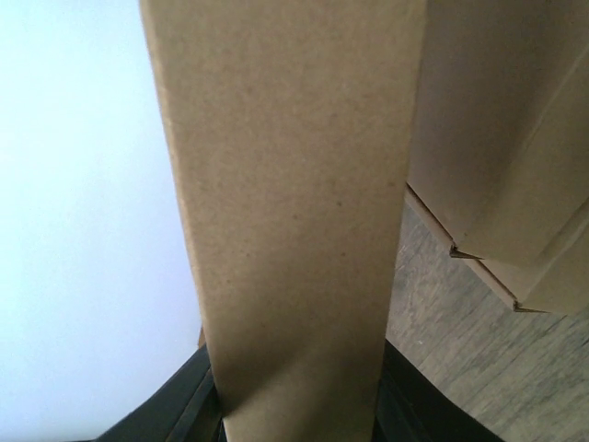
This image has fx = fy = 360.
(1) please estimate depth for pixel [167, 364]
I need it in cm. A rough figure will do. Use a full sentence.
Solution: Pixel [167, 364] lies at roughly 79 cm from the camera.
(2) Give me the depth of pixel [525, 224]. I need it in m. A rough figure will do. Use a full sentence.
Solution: Relative to the camera, pixel [525, 224] sits at a depth of 0.13 m.
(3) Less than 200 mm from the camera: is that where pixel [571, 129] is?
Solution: yes
